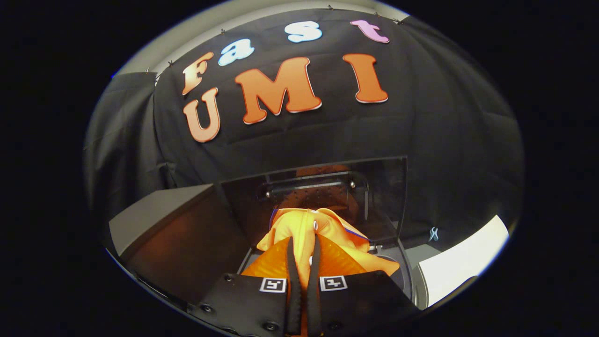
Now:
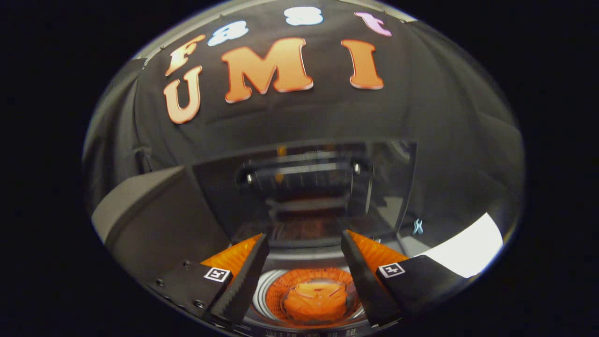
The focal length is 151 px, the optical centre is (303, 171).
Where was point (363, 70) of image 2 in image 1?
[367, 85]
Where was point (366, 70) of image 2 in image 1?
[370, 85]
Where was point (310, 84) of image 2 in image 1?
[319, 104]
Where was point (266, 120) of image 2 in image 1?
[282, 139]
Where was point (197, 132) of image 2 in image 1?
[220, 150]
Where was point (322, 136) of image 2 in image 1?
[334, 152]
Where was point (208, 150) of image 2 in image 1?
[231, 166]
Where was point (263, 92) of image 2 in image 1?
[277, 114]
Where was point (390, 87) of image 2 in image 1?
[394, 99]
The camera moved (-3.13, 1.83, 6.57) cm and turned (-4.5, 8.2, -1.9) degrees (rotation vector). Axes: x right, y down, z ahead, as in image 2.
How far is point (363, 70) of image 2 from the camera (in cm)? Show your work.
Match in image 1: (367, 85)
Lens distortion: too large to triangulate
Estimated depth ≈ 46.9 cm
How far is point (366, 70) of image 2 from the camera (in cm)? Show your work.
Match in image 1: (370, 85)
Lens distortion: too large to triangulate
Estimated depth ≈ 46.7 cm
